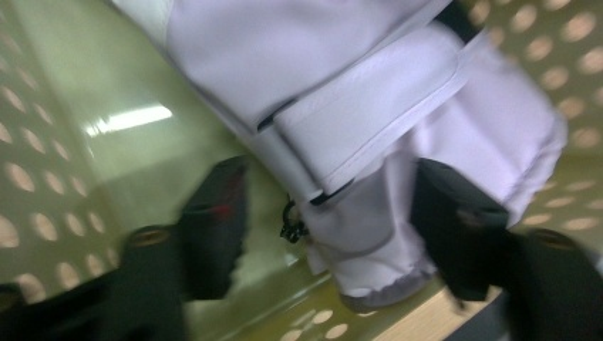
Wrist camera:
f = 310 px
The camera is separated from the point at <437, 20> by 95 millimeters.
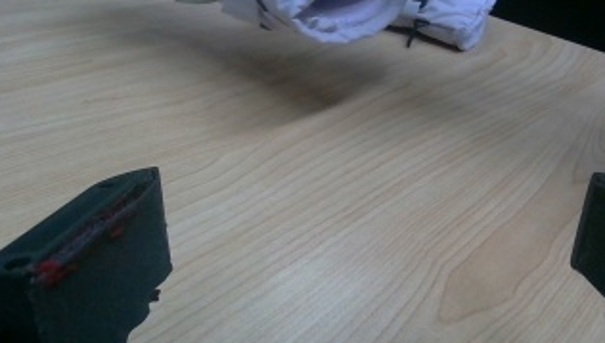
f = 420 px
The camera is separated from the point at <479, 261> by 168 millimeters.
